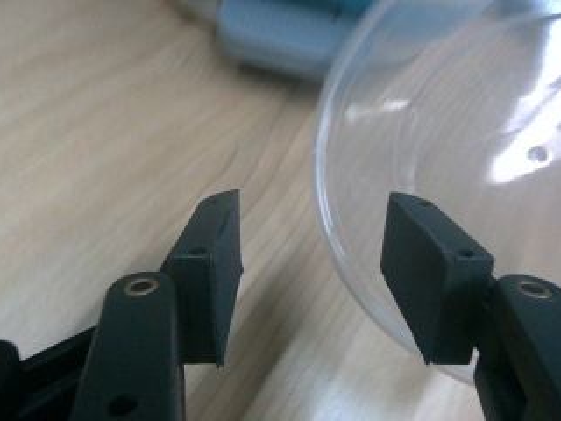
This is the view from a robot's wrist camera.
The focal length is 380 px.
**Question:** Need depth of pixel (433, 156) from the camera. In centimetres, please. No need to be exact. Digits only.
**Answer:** 18

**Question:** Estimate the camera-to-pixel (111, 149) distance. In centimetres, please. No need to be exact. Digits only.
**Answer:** 15

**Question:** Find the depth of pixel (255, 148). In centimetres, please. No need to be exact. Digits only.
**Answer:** 16

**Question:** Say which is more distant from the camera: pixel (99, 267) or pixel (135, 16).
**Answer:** pixel (135, 16)

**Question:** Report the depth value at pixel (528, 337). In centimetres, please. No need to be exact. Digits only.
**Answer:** 6

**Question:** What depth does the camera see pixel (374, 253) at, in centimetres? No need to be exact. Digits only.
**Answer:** 15

